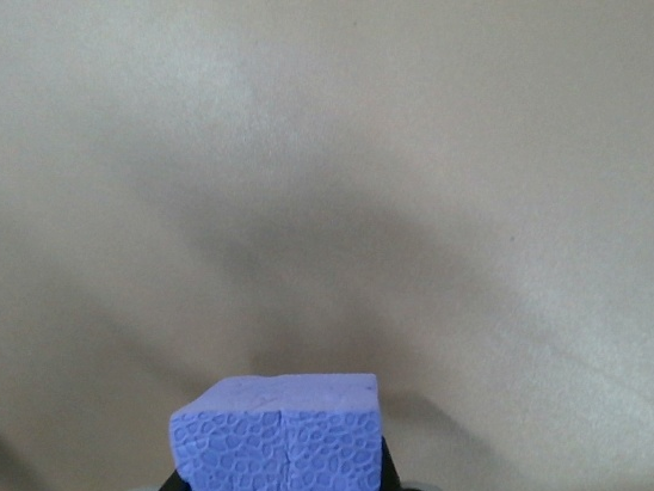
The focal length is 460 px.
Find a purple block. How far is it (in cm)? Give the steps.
Pixel: (277, 454)
Edges: (179, 473), (380, 473)
Size in pixels = 380 - 179 = 201 px
Actual size ≈ 5.5 cm
Distance = focal length · actual size / size in pixels = 460 · 5.5 / 201 = 12.6 cm
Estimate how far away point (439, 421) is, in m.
0.201
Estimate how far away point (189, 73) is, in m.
0.228
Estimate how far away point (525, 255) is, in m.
0.192
